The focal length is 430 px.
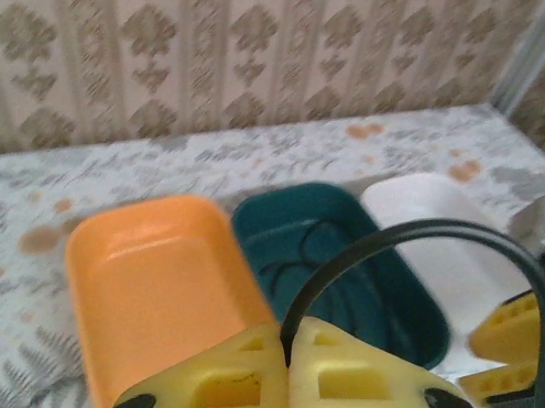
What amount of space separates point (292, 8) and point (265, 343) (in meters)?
0.58

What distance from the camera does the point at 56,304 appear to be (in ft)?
1.45

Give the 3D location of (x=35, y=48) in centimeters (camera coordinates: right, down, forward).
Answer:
(-27.9, -18.3, 50.0)

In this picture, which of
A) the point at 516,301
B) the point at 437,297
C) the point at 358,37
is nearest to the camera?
the point at 516,301

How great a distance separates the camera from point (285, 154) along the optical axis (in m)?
0.66

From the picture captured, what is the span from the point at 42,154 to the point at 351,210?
41.7 cm

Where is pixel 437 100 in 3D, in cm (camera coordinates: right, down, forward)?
(32.7, -20.5, 83.1)

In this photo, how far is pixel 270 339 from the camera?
0.274 ft

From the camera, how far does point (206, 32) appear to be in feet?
1.84

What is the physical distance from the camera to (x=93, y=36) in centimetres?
51.4

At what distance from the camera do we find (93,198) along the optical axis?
0.54 meters

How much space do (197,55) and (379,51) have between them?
30.1 cm

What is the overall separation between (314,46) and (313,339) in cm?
61.7

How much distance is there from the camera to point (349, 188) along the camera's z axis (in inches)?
24.79

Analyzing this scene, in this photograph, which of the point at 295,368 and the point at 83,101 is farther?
the point at 83,101

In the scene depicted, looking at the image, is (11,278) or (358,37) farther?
(358,37)

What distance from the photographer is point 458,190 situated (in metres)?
0.57

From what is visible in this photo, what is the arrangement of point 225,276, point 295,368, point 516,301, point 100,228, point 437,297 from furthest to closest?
point 437,297 > point 225,276 > point 100,228 > point 516,301 > point 295,368

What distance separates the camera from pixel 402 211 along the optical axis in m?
0.60

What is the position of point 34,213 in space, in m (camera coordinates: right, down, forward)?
(-0.282, 0.012, 0.513)

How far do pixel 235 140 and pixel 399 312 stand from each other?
34.8cm

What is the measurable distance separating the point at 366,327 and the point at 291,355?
42.3 centimetres

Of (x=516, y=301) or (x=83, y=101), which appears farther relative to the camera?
(x=83, y=101)
